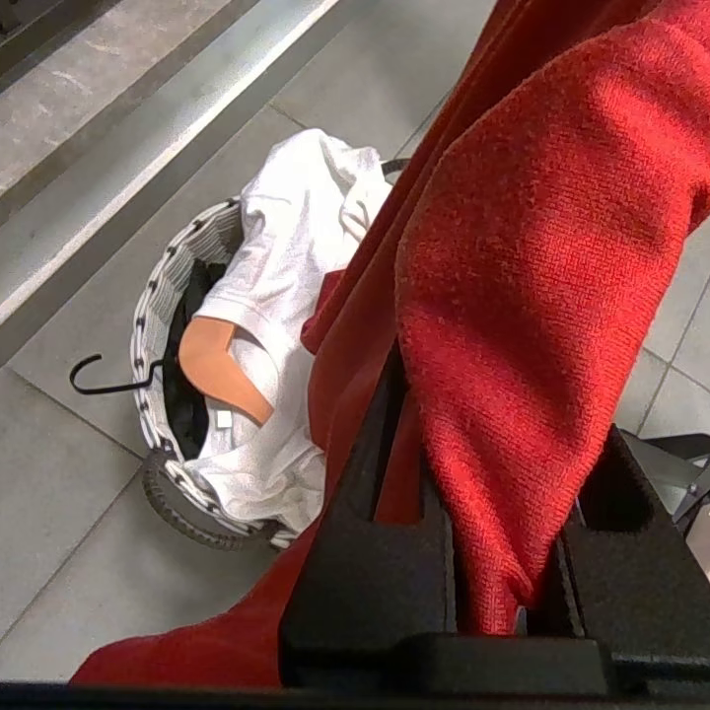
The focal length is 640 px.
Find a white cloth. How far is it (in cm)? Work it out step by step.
Location: (316, 193)
Endpoints: (235, 517), (318, 130)
Apparent size = sqrt((318 - 235)**2 + (517 - 130)**2) = 396 px
Physical size ~ 40.7 cm
Distance = focal length * physical size / apparent size = 640 * 40.7 / 396 = 65.8 cm
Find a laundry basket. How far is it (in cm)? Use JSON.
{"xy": [210, 238], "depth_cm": 68.2}
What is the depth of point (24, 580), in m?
0.81
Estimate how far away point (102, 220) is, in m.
0.90
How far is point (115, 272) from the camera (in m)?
0.98
